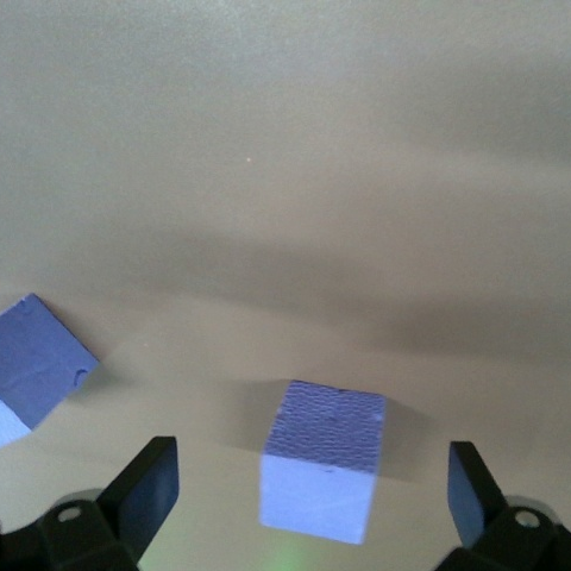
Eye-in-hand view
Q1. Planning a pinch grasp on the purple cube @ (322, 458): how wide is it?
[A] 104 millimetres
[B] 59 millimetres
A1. B

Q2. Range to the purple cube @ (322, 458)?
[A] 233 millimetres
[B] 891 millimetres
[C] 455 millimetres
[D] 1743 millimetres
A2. A

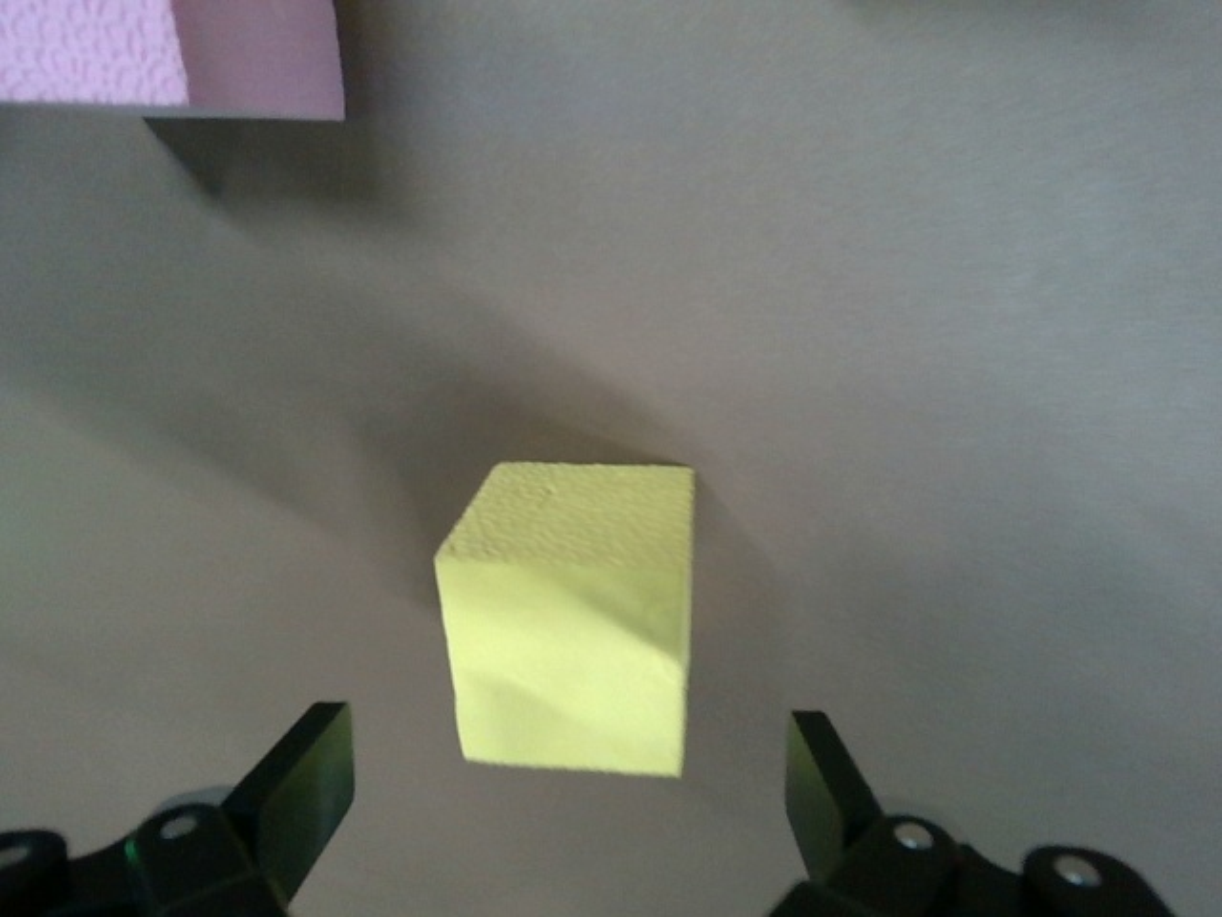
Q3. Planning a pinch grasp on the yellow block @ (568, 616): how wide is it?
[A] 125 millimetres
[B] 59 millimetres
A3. B

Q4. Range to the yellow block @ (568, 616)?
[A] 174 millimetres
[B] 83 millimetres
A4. A

